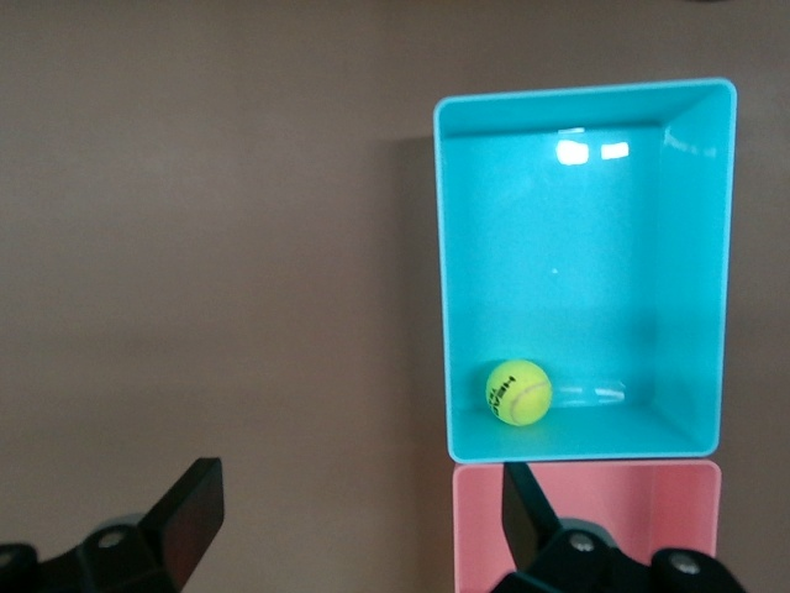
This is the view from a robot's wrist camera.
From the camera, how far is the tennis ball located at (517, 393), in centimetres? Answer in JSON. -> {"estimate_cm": 47.2}
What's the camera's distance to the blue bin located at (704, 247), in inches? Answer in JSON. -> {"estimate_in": 16.2}
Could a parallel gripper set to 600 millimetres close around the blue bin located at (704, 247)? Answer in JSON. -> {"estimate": true}
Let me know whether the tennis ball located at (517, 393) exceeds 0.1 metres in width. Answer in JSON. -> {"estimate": false}
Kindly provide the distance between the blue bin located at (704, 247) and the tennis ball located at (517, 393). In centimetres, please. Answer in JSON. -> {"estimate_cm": 21.1}
